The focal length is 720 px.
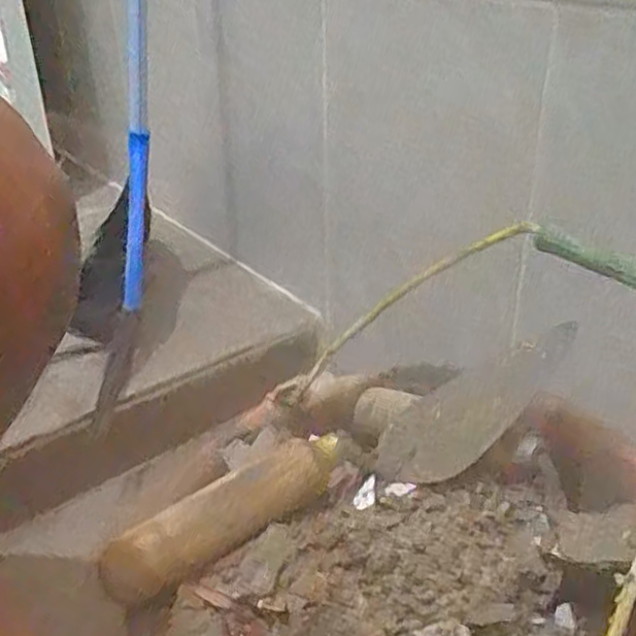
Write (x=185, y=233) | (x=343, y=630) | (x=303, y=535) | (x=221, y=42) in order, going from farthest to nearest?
(x=185, y=233), (x=221, y=42), (x=303, y=535), (x=343, y=630)

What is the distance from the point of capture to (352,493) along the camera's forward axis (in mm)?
378

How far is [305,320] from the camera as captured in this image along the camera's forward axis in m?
0.835

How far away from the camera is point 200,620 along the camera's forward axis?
33.0 cm

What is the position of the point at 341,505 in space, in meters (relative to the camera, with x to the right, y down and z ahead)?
(0.012, 0.097, 0.373)

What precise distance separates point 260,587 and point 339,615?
3.8cm

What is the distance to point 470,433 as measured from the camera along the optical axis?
389mm

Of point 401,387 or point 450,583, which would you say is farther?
point 401,387

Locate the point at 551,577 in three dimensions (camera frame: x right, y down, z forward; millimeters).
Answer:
(119, 132, 366)

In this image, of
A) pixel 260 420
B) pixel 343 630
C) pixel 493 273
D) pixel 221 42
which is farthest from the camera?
pixel 221 42

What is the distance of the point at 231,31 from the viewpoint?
0.823m

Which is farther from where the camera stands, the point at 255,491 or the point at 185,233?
the point at 185,233

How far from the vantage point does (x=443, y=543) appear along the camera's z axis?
340 millimetres

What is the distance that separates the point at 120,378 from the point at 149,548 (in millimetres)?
397

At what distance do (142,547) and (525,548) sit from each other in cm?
18.8

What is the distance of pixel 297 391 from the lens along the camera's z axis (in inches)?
18.47

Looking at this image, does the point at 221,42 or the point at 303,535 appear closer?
the point at 303,535

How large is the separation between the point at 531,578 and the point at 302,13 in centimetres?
55.5

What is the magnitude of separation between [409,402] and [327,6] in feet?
1.306

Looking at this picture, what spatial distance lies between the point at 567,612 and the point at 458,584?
0.256 ft

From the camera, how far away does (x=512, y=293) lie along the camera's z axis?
55.0 centimetres

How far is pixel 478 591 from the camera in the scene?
0.329 meters

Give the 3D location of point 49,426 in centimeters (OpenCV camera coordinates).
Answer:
(-24.2, 9.8, 65.4)
